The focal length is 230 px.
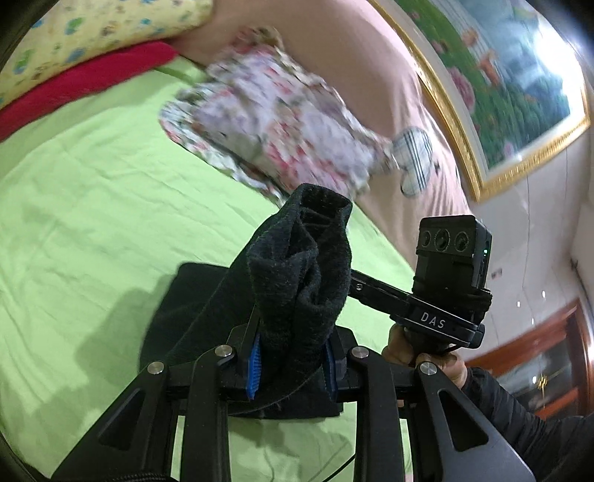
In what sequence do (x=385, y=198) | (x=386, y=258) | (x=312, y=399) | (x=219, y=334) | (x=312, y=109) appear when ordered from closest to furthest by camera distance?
(x=219, y=334) < (x=312, y=399) < (x=312, y=109) < (x=385, y=198) < (x=386, y=258)

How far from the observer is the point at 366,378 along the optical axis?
64 mm

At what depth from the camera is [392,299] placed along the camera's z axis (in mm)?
135

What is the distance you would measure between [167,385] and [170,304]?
0.585 feet

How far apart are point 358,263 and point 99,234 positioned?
1.781ft

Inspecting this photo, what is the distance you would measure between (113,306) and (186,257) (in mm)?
112

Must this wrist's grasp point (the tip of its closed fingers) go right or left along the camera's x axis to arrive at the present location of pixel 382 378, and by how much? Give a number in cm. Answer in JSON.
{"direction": "right", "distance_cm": 2.9}

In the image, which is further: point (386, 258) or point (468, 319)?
point (386, 258)

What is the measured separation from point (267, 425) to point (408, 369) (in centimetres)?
26.0

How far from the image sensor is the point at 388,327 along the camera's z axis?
570mm

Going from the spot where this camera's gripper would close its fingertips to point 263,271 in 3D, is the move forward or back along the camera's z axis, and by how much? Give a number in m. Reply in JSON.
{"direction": "back", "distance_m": 0.047}

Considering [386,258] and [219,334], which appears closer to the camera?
[219,334]

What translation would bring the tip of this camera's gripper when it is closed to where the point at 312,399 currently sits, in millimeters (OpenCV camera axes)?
(29, 185, 154)

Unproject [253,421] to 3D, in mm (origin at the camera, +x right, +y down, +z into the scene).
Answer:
(-49, 216, 227)

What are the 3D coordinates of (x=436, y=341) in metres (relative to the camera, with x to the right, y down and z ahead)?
(0.120, 0.077, 0.154)

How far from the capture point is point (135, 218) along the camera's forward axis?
0.225m

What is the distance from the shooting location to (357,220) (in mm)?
601

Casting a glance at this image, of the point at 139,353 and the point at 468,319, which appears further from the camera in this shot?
the point at 139,353

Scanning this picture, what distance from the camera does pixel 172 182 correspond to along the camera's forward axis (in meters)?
0.280

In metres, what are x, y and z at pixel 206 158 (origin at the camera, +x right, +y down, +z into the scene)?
(-0.143, -0.150, 0.339)

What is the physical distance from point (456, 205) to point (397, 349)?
78.9 centimetres

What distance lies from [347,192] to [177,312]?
401 millimetres

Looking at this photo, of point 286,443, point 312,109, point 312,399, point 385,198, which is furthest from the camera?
point 385,198

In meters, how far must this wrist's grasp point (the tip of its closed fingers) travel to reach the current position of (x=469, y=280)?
0.142

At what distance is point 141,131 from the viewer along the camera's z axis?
0.259 meters

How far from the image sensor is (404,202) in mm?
602

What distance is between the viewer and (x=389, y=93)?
0.378 metres
